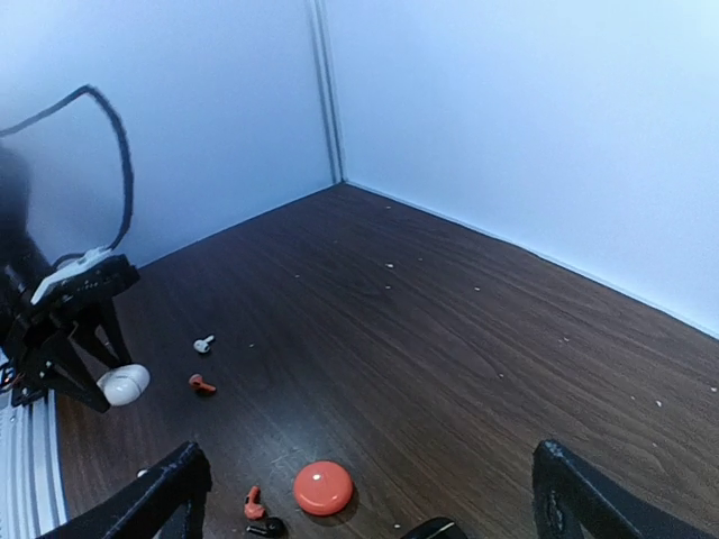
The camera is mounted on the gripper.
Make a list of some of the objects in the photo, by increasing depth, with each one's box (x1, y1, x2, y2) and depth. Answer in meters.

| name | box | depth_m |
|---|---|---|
| small white plastic part | [30, 247, 112, 305] | 0.230 |
| small red plastic part | [244, 486, 265, 520] | 0.261 |
| red round button | [294, 462, 354, 517] | 0.270 |
| small red plastic part | [189, 374, 217, 393] | 0.388 |
| small white plastic part | [193, 335, 215, 354] | 0.444 |

